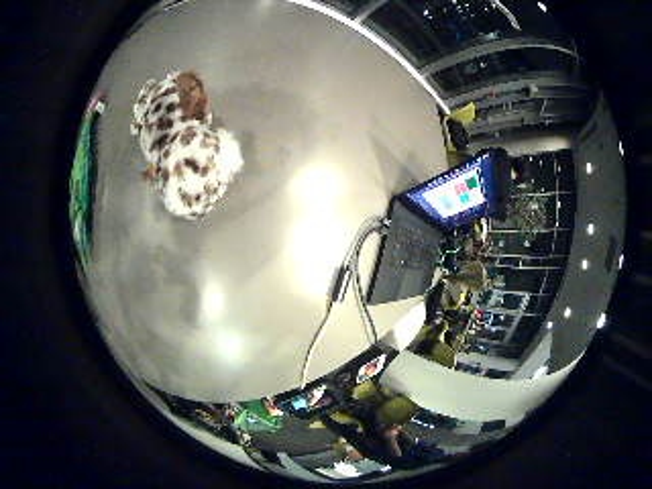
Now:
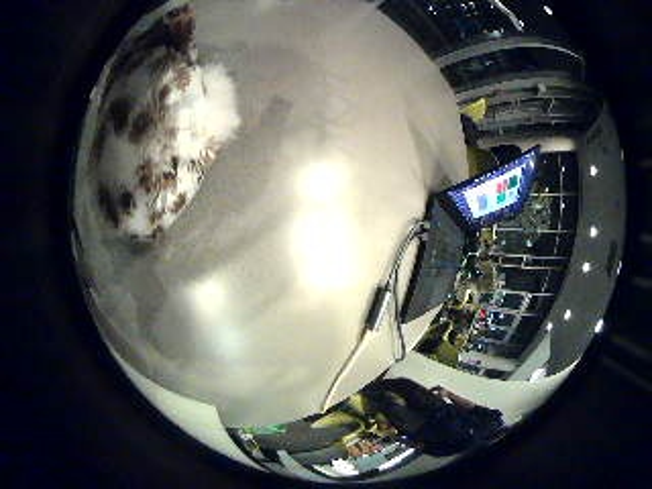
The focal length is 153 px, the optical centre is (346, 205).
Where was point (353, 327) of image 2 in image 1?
[322, 300]
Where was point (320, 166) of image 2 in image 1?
[292, 178]
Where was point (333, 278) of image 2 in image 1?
[301, 254]
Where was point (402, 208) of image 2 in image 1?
[361, 207]
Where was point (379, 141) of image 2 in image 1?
[340, 157]
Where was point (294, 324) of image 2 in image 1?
[273, 286]
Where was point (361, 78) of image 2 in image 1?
[328, 107]
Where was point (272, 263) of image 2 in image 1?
[259, 240]
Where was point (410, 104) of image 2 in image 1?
[375, 121]
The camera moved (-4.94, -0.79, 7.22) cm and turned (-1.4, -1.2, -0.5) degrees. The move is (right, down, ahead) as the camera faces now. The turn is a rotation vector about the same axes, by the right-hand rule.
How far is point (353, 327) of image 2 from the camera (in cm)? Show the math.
Match in image 1: (322, 300)
Lens distortion: too large to triangulate
Depth by eye ≈ 16.8 cm
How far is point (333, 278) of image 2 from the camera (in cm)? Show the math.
Match in image 1: (301, 254)
Lens distortion: small
Without the rotation = (301, 254) rotated by (1.4, 1.2, 0.5) degrees = (304, 249)
Parallax in x = 304 - 333 = -29 px
Pixels from centre = 304 - 346 = -42 px
Depth = (focal length * move right - pixels from centre * move ahead) / parallax = (153 * (-4.94) - (-42) * 7.22) / (-29) = (-755.82 - (-303.24)) / (-29) = -452.58 / (-29) = 15.6 cm
